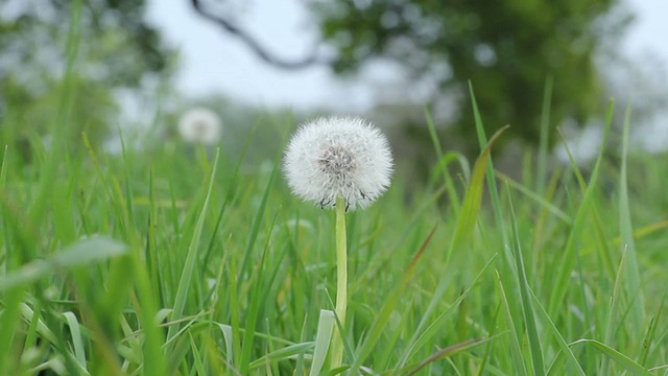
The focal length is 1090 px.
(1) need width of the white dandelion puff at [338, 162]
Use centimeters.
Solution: Around 4.5 centimeters, I'd say.
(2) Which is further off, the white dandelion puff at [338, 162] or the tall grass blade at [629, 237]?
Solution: The tall grass blade is deeper.
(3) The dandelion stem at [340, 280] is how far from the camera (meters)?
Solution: 0.425 meters.
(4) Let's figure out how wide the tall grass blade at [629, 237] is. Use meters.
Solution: I'd estimate 0.005 meters.
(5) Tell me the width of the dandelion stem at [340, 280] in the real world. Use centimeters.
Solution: It measures about 0.4 centimeters.
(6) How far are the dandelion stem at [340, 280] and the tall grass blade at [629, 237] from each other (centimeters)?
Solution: roughly 19.6 centimeters
